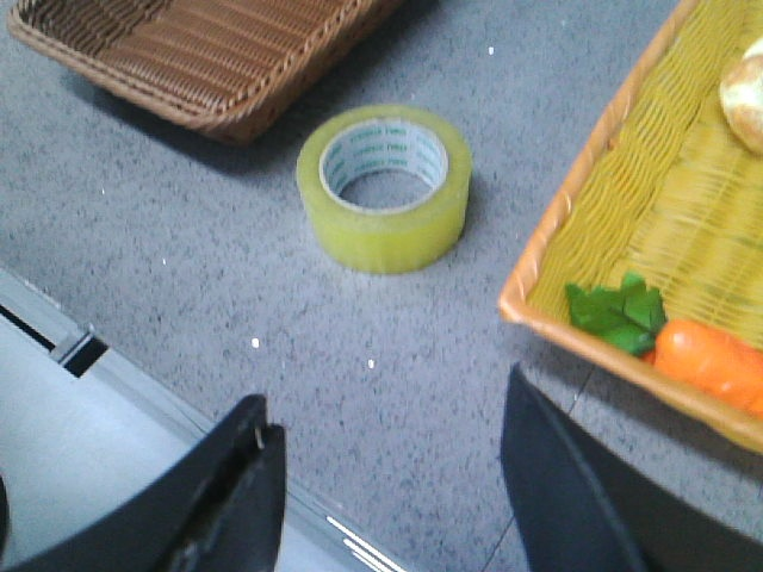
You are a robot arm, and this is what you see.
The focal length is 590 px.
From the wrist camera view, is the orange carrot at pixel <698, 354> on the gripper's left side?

no

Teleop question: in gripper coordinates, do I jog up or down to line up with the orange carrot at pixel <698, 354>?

down

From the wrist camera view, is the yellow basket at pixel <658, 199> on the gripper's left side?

no

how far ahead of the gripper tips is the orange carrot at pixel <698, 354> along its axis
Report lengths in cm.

16.1 cm

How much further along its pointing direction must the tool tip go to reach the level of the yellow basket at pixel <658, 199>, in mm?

288 mm

